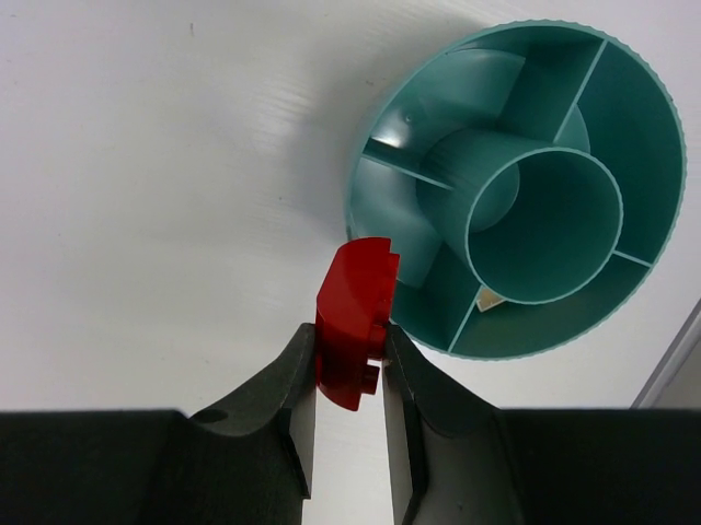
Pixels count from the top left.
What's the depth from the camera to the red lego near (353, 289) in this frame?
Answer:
Around 134 millimeters.
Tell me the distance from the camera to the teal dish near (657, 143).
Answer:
Around 187 millimeters.
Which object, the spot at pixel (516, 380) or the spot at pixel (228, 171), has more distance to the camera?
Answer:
The spot at pixel (516, 380).
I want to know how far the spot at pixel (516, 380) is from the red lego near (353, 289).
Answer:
Around 251 millimeters.
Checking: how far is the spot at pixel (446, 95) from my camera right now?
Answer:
Around 234 millimeters.
